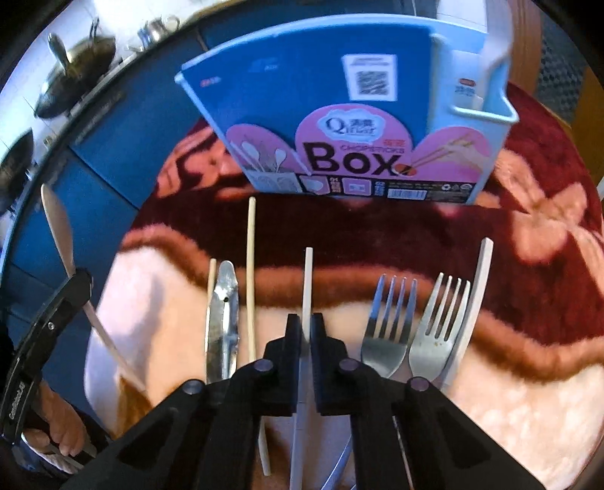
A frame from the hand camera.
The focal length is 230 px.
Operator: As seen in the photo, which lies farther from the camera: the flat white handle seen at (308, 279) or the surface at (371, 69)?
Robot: The flat white handle seen at (308, 279)
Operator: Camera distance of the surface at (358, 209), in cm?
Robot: Around 14.6 centimeters
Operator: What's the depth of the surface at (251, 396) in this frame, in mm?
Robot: Around 62 millimeters
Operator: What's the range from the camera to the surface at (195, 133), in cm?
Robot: Around 27.6 centimeters
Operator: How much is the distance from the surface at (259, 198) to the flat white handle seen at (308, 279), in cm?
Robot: Around 8.4 centimeters
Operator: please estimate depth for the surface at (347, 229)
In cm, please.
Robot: Around 14.2 centimeters
